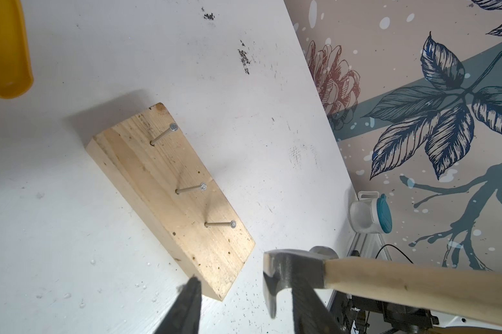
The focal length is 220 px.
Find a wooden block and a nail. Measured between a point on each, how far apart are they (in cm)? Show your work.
Wooden block: pixel (148, 171), depth: about 21.3 cm
Nail: pixel (173, 128), depth: about 22.9 cm
Gap in the image plane: about 4.6 cm
Depth gap = 22.9 - 21.3 = 1.6 cm
Distance = sqrt(gap in the image plane^2 + depth gap^2) = sqrt(4.6^2 + 1.6^2) = 4.9 cm
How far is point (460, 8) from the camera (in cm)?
45.1
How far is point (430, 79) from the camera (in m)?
0.518
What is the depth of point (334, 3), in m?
0.599
